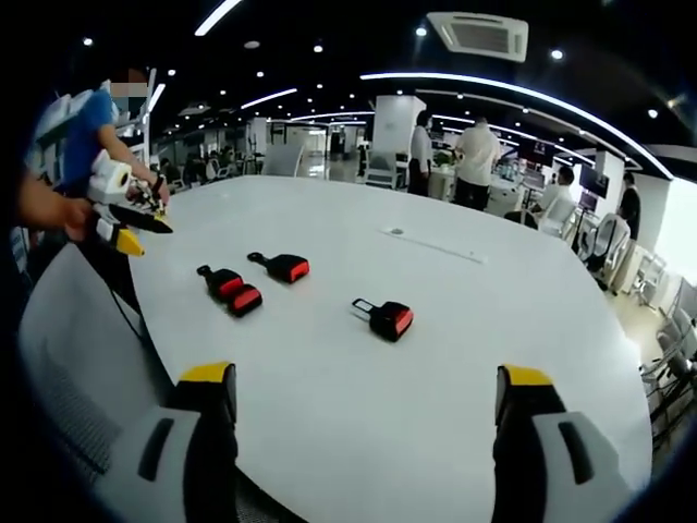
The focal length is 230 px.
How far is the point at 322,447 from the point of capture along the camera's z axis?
0.164 meters

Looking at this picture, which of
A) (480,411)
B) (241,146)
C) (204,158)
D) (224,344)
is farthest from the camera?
(241,146)

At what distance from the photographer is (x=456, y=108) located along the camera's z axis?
4.550m

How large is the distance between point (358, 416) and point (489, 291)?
349 mm

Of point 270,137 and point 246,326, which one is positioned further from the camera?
point 270,137

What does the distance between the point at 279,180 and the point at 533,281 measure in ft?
4.886

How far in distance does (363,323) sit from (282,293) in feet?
0.472

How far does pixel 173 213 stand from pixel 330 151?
19.996ft

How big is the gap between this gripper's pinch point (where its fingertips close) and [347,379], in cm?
13.0

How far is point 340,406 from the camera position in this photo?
20.6 centimetres

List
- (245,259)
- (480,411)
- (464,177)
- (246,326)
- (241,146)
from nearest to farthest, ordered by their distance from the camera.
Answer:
(480,411) → (246,326) → (245,259) → (464,177) → (241,146)

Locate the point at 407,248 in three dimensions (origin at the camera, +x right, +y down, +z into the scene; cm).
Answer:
(12.1, -4.3, 54.5)

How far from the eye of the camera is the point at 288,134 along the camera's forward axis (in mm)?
5815

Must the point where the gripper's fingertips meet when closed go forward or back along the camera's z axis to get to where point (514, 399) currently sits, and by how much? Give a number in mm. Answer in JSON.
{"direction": "back", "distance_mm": 59}

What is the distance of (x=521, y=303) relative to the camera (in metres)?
0.369

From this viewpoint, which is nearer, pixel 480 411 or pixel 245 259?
pixel 480 411

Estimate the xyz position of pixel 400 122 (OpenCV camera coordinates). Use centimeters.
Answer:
(98.2, -331.1, 447.4)

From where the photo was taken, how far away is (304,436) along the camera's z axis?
0.172 m

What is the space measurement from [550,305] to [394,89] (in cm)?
597.2

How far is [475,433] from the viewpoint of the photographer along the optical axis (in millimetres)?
170

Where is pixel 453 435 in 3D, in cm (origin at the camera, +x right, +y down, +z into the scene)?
(9.8, 17.1, 17.2)

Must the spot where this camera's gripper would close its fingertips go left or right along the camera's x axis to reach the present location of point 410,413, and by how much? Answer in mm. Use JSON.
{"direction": "right", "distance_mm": 51}

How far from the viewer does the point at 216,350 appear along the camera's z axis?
24.7 centimetres

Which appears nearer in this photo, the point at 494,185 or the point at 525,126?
the point at 494,185

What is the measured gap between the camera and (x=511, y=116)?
3.767 meters

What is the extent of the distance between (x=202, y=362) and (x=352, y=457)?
0.211 metres

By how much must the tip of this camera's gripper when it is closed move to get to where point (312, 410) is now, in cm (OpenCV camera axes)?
(-5.0, 8.4, 7.4)
